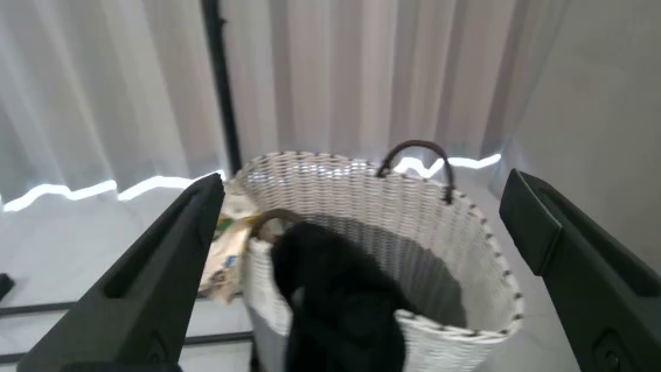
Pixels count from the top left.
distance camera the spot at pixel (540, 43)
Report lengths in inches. 47.2in
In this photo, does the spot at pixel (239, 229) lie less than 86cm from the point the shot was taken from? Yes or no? yes
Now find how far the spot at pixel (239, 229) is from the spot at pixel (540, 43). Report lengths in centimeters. 118.6cm
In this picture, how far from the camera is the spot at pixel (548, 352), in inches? 34.4in
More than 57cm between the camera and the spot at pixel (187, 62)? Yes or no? yes
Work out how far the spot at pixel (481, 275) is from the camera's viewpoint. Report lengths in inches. 21.6in
